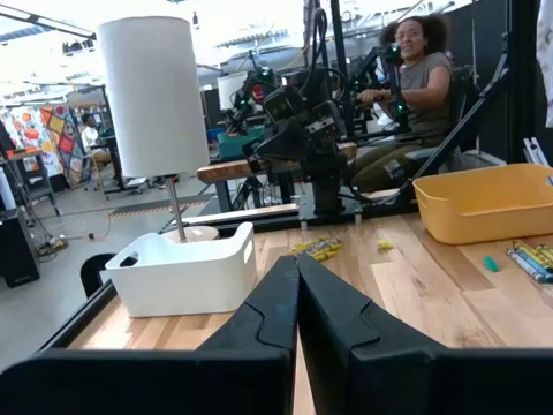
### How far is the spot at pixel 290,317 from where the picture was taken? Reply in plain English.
Maybe 6.9 cm.

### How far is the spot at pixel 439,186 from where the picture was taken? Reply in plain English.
Maybe 67.0 cm.

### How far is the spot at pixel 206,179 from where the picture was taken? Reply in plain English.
Maybe 186.9 cm.

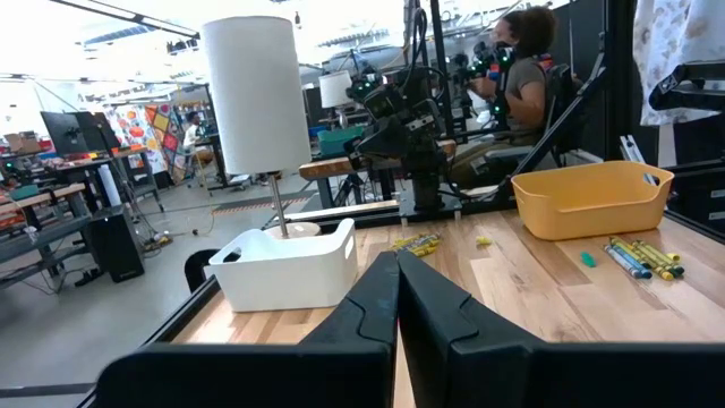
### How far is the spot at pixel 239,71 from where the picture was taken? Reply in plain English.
Maybe 57.8 cm.

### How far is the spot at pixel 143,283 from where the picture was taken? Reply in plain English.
Maybe 307.8 cm.

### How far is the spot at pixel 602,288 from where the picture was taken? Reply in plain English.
Maybe 42.8 cm.

